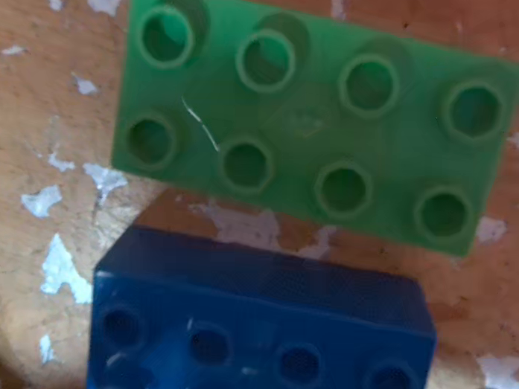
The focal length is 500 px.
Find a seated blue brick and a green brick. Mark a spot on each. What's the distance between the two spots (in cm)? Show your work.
Seated blue brick: pixel (249, 349), depth ≈ 9.1 cm
Green brick: pixel (309, 117), depth ≈ 8.1 cm
Gap in the image plane ≈ 4.0 cm
Depth gap = 9.1 - 8.1 = 1.0 cm
Distance = sqrt(gap in the image plane^2 + depth gap^2) = sqrt(4.0^2 + 1.0^2) = 4.1 cm
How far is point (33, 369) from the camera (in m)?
0.123
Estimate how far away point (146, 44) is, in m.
0.079
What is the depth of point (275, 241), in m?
0.109
